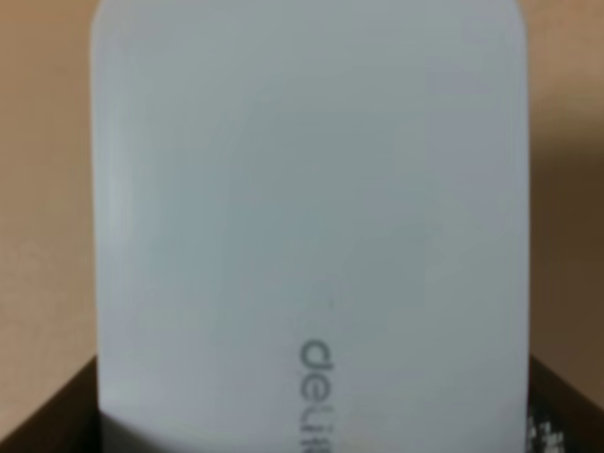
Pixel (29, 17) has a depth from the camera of 232 millimeters.
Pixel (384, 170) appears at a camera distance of 85 millimeters.
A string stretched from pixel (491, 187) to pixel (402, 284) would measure 17 millimeters.
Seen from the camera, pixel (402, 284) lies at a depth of 86 millimeters.
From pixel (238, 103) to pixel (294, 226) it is 17 millimeters.
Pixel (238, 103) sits 83 millimeters from the camera.
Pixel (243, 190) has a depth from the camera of 84 millimeters.
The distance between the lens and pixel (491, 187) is 86 millimeters.
